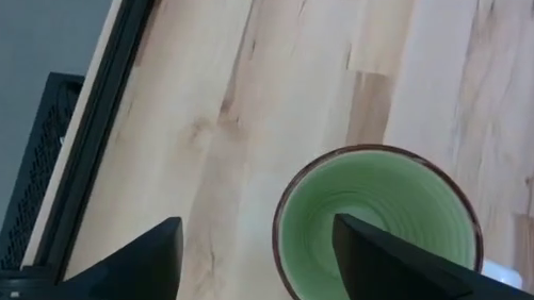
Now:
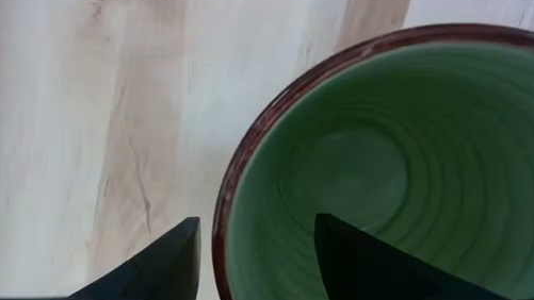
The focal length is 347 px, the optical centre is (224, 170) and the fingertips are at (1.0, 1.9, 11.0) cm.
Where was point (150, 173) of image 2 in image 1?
[218, 234]
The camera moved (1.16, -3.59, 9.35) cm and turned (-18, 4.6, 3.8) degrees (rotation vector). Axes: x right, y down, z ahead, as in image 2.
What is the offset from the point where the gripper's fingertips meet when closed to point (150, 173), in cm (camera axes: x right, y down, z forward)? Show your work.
Match in image 1: (218, 234)
Lens distortion: small
Without the rotation = (218, 234) rotated by (18, -4.6, -3.8) degrees = (191, 125)
Disparity in y = 125 − 173 = -48 px
Pixels from centre = 125 − 170 = -45 px
Depth = (focal length × move down − pixels from centre × move ahead) / disparity = (347 × (-3.59) − (-45) × 9.35) / (-48) = (-1245.73 − (-420.75)) / (-48) = -824.98 / (-48) = 17.2 cm
Right of the camera = (x − centre x) × depth / focal length = (150 − 224) × 17.2 / 347 = -3.7 cm
Down from the camera = (y − centre y) × depth / focal length = (173 − 170) × 17.2 / 347 = 0.1 cm
From the fingertips = (right, down, depth) − fingertips = (-3.7, 0.1, 17.2) − (1.0, 1.9, 11.0) = (-4.7, -1.8, 6.2) cm
Is that point where the fingertips would close? no
